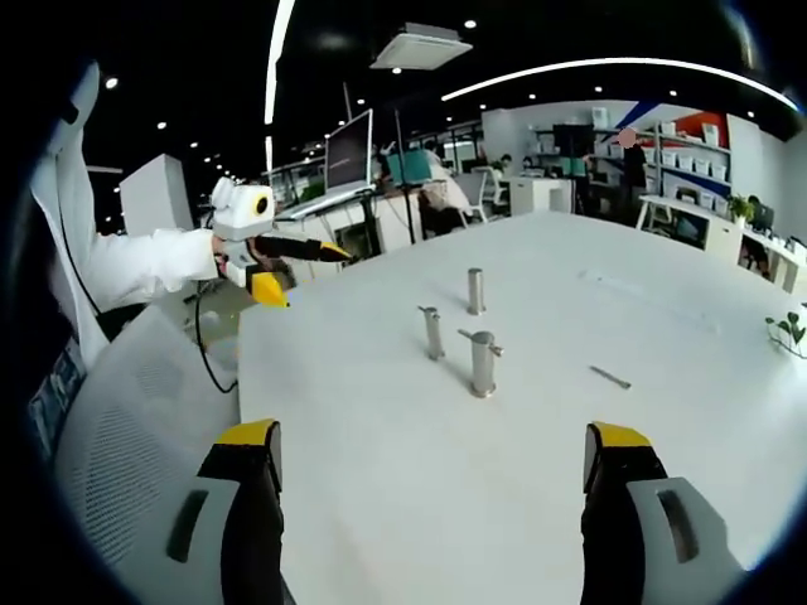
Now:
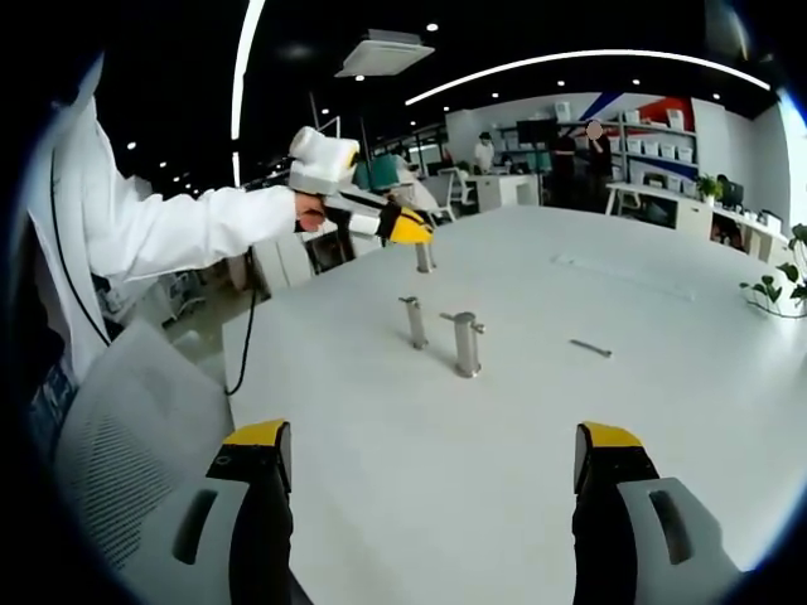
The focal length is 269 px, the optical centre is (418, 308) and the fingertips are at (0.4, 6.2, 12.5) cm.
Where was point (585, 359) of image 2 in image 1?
[602, 388]
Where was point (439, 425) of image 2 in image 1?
[446, 446]
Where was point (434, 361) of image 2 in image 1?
[449, 376]
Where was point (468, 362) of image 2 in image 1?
[483, 382]
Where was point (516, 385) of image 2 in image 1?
[529, 410]
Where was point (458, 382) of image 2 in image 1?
[471, 401]
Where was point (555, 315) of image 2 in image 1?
[577, 338]
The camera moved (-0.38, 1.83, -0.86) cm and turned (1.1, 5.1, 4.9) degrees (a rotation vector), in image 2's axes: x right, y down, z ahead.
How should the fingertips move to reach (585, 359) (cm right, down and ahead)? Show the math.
Match in image 1: (602, 388)
Lens distortion: too large to triangulate
Estimated depth ≈ 24.0 cm
Right of the camera ≈ 17.4 cm
Down from the camera ≈ 5.3 cm
Offset = (right, down, depth) - fingertips = (17.4, 5.3, 24.0) - (0.4, 6.2, 12.5) = (17.0, -0.9, 11.5) cm
Is that point where the fingertips would close? no
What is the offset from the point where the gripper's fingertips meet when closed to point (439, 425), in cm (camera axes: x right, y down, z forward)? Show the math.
Match in image 1: (446, 446)
Lens distortion: too large to triangulate
Estimated depth ≈ 21.2 cm
Right of the camera ≈ 1.8 cm
Down from the camera ≈ 9.8 cm
Offset = (right, down, depth) - fingertips = (1.8, 9.8, 21.2) - (0.4, 6.2, 12.5) = (1.4, 3.6, 8.7) cm
Is that point where the fingertips would close? no
